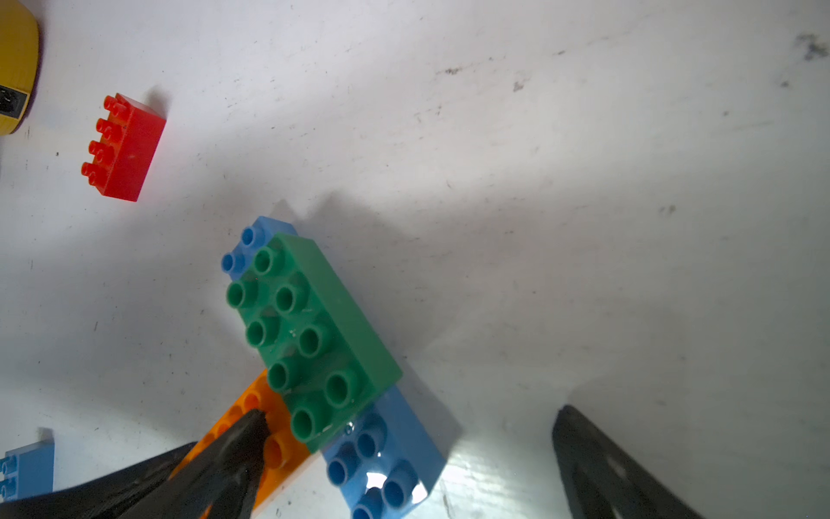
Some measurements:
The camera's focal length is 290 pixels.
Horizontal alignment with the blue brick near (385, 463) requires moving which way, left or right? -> Left
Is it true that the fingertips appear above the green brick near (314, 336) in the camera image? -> No
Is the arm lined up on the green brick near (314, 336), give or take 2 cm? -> No
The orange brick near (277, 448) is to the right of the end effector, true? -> No
